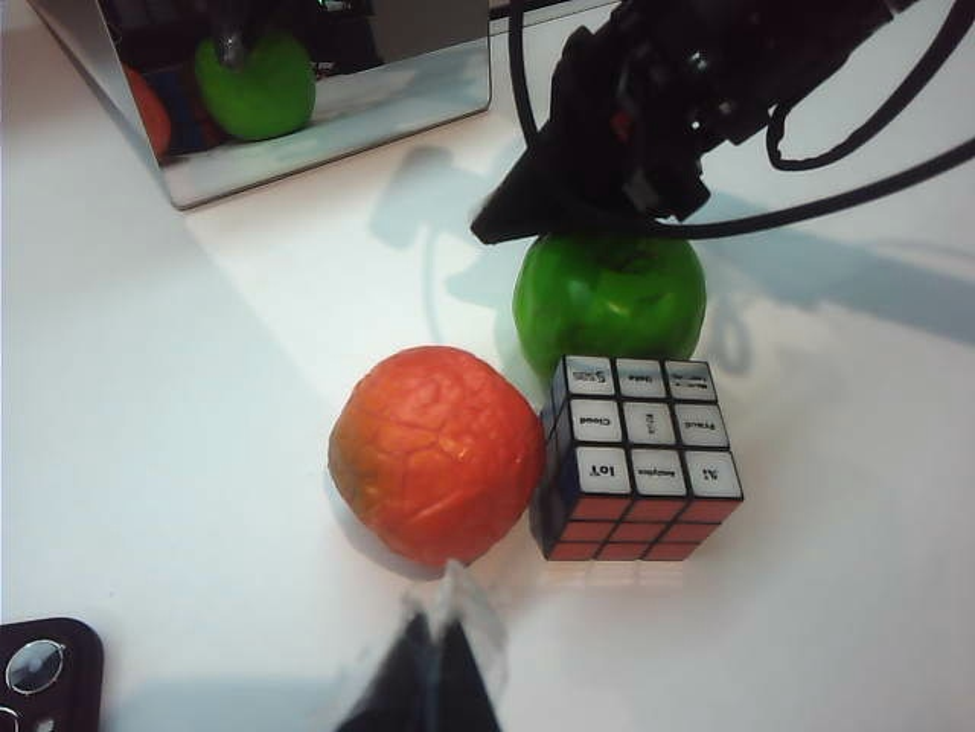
Of the gripper's left or right sides in the wrist camera view, which one lacks the cube at x=642, y=484?
A. left
B. right
A.
To correct an aim that landed on the cube at x=642, y=484 when the green apple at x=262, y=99 was the target, which way in the image should it move, right or left?
A. right
B. left
B.
Which of the green apple or the orange fruit at x=434, y=443 could the wrist camera touch with a longer straight move?
A. the green apple
B. the orange fruit
A.
Which of the orange fruit at x=434, y=443 or the green apple would a right-to-left scan of the image pass over first?
A. the orange fruit
B. the green apple
A.
If pixel rows were numbered from the bottom of the photo upward, which of the cube at x=642, y=484 or the green apple would sit on a higher-numbered row?
A. the cube
B. the green apple
B.
